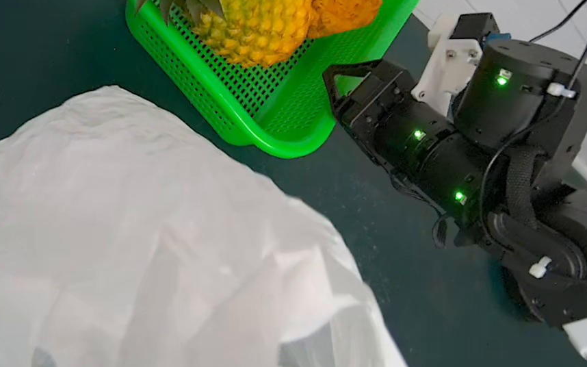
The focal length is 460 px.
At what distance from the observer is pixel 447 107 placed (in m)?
0.411

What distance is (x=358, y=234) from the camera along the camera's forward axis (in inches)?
23.47

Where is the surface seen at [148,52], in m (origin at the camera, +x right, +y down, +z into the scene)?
(-0.152, -0.130, 0.458)

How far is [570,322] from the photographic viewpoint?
1.128 ft

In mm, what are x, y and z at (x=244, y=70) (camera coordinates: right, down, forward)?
(-60, -122, 531)

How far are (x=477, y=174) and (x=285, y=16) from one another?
20.2 centimetres

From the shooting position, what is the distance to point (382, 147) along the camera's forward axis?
0.403 m

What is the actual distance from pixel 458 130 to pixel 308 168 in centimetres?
22.1

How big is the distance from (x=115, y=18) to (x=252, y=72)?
6.57 inches

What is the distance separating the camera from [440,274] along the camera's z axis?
0.669 m

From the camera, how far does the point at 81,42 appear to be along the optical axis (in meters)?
0.421

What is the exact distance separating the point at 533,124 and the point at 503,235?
6.9 cm

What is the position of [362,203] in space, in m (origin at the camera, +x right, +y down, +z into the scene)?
(0.077, 0.021, 0.612)

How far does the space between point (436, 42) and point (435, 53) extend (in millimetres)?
14

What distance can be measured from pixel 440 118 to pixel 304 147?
0.389ft

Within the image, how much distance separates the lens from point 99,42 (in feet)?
1.421

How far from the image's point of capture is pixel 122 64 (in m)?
0.444

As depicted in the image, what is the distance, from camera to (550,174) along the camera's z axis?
13.52 inches
